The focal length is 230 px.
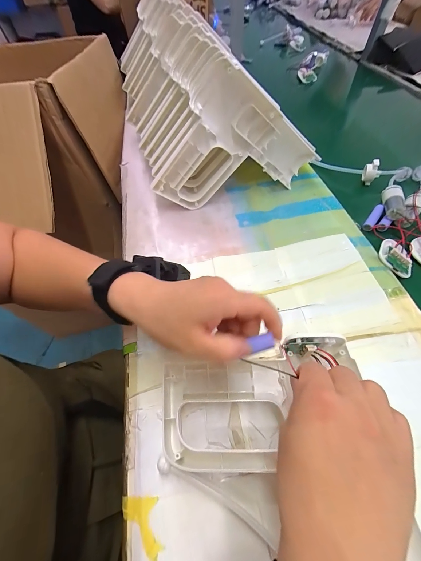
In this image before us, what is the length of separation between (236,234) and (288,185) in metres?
0.139

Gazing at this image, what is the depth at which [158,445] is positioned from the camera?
0.716 ft

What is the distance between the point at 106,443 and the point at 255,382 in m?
0.206

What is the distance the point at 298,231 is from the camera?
34.9cm

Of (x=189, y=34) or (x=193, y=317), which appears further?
(x=189, y=34)

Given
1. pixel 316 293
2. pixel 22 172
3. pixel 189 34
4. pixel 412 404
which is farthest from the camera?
pixel 22 172

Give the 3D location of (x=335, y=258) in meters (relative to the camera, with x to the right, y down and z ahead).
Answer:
(0.167, -0.029, 0.314)

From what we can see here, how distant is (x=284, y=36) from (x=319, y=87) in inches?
28.00

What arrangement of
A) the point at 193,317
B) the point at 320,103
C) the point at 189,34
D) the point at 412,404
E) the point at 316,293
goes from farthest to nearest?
the point at 320,103 > the point at 189,34 > the point at 316,293 > the point at 412,404 > the point at 193,317

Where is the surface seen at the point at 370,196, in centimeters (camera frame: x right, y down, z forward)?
(29.7, -15.6, 43.5)

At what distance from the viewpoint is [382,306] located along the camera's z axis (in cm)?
27.6

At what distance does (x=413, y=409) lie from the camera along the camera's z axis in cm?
21.8

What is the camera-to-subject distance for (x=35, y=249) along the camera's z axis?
0.812 ft

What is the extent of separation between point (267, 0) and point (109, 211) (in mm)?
1585

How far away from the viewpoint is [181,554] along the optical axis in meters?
0.180

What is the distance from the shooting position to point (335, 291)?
290 millimetres

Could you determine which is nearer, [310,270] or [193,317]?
[193,317]

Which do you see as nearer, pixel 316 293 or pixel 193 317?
pixel 193 317

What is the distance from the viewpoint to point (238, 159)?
346 mm

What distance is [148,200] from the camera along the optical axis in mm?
400

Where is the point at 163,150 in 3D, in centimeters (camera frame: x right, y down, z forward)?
(-7.4, -20.6, 37.0)

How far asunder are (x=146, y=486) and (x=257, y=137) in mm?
429

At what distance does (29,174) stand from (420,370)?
0.709 m
